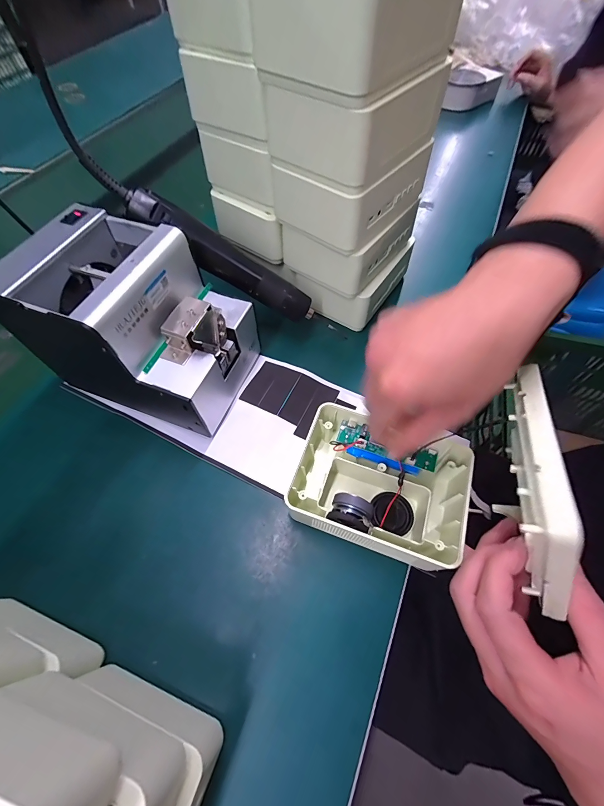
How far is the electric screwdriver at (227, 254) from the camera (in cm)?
35.4
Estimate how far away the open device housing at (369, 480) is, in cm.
29.9
